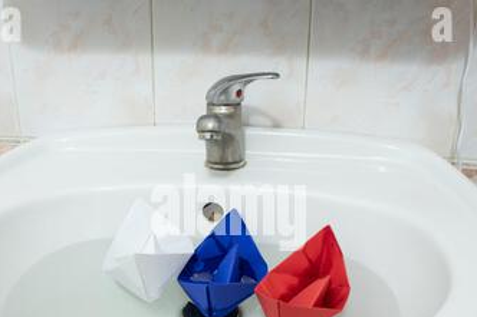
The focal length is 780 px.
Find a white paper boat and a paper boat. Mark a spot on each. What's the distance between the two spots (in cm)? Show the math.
White paper boat: pixel (147, 253), depth ≈ 77.6 cm
Paper boat: pixel (305, 289), depth ≈ 79.5 cm
Offset in the image plane ≈ 16.4 cm
Depth offset = 79.5 - 77.6 = 1.9 cm
Total distance = sqrt(offset in the image plane^2 + depth offset^2) = sqrt(16.4^2 + 1.9^2) = 16.5 cm
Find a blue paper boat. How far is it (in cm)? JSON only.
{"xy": [223, 268], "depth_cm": 80.6}
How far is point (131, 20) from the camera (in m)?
0.929
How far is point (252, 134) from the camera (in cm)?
95.1
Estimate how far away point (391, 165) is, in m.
0.915
